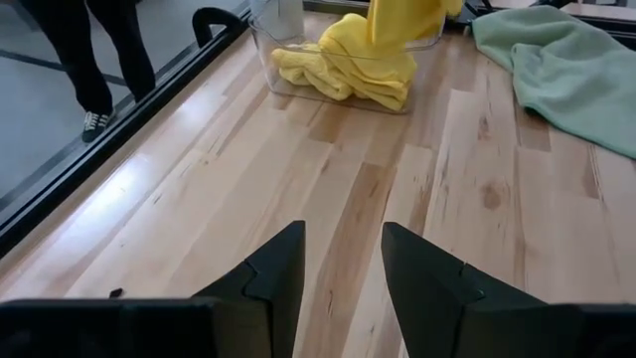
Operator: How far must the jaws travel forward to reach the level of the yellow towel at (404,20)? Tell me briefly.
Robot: About 35.8 cm along the axis.
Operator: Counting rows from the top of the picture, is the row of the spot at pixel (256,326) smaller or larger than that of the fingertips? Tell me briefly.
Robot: The row number is larger for the spot at pixel (256,326).
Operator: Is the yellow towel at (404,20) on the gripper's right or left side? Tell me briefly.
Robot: My answer: right.
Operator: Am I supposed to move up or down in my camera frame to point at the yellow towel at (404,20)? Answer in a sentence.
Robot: I'd say up.
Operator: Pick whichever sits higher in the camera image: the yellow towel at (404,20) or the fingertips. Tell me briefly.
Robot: In the camera image, the yellow towel at (404,20) appears higher than the fingertips.
